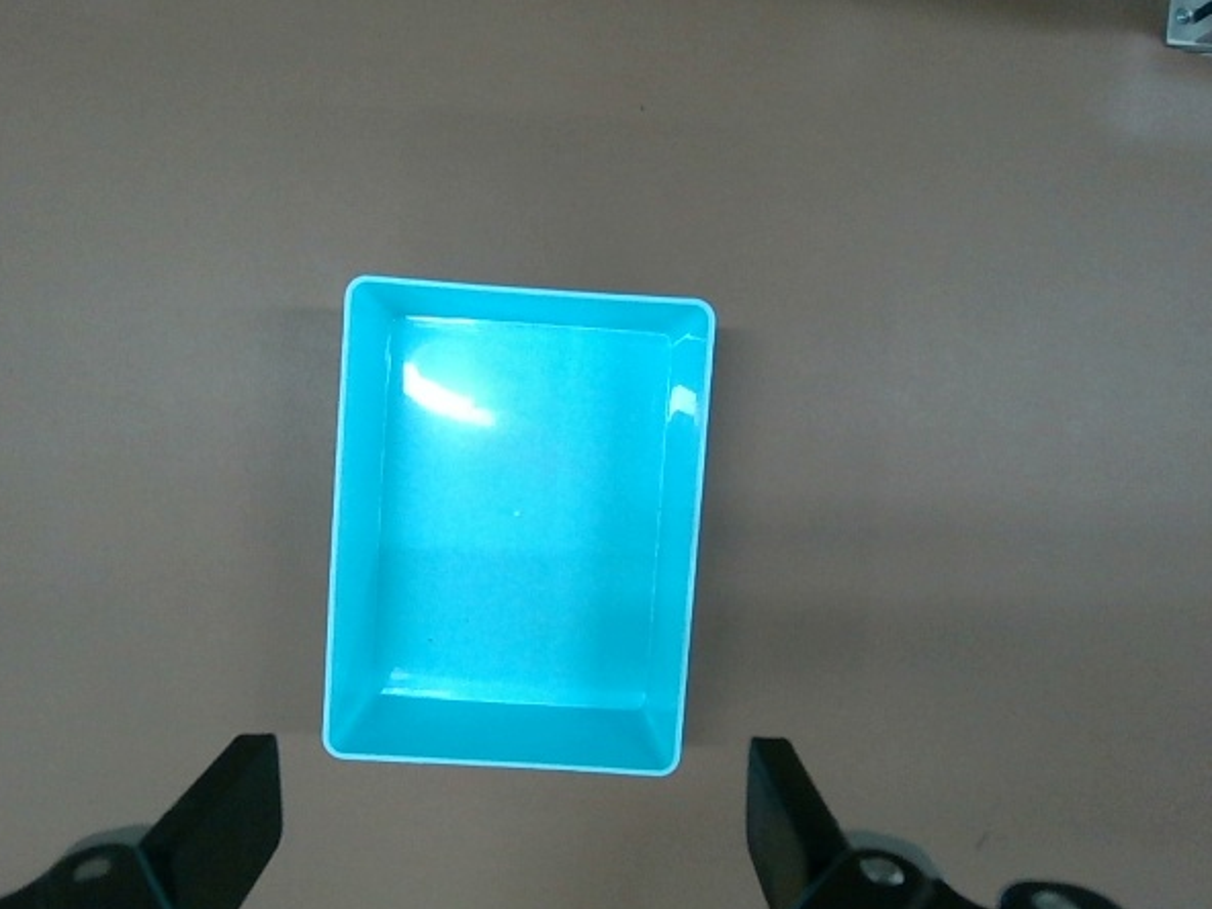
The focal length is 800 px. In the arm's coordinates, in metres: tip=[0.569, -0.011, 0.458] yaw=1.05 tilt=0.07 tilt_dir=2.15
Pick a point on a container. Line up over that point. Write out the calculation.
Container: at (357, 539)
Spot straight below the gripper: (532, 549)
Error right in the picture ≈ -0.124 m
Error up in the picture ≈ 0.015 m
Picture right, in the arm's axes = (cos(yaw), sin(yaw)) = (cos(1.05), sin(1.05)) = (0.498, 0.867)
Picture up, in the arm's axes = (-sin(yaw), cos(yaw)) = (-0.867, 0.498)
Move = error right * picture right + error up * picture up = -0.124 * (0.498, 0.867) + 0.015 * (-0.867, 0.498) = (-0.075, -0.100) m
Target = tip + move = (0.569, -0.011) + (-0.075, -0.100) = (0.494, -0.111) m
Length of the move = sqrt((-0.075)^2 + (-0.100)^2) = 0.125 m
Lined up to begin with (within 0.02 m)? 0.125 >= 0.02, so no
